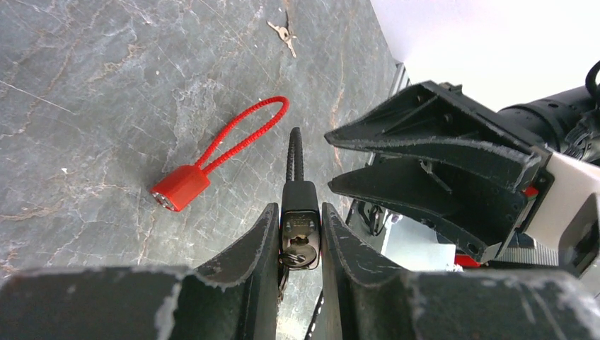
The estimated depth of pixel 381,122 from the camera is 0.21 m.
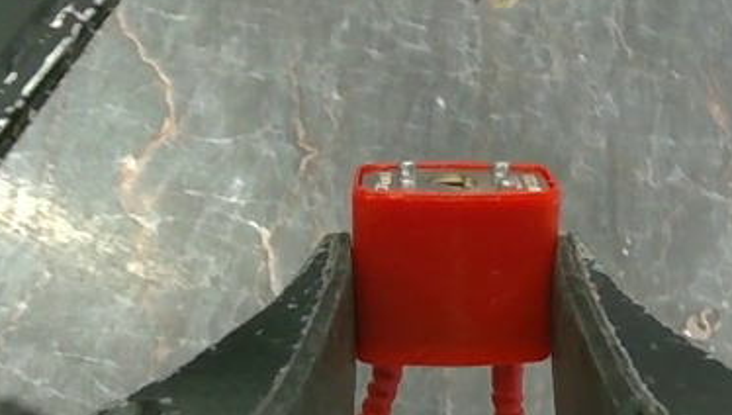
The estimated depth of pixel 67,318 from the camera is 0.35 m.
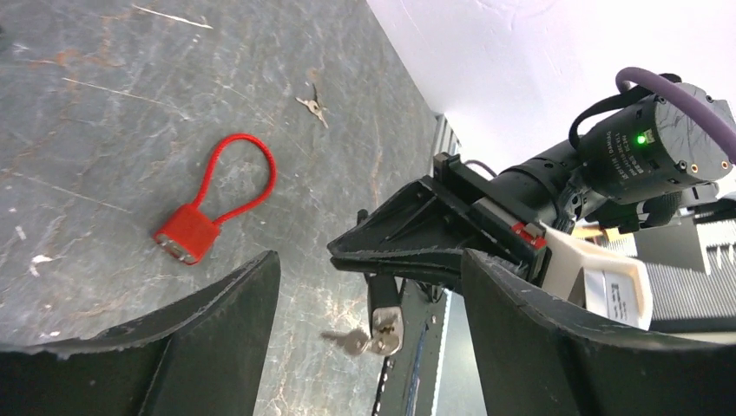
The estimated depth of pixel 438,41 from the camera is 0.68 m.
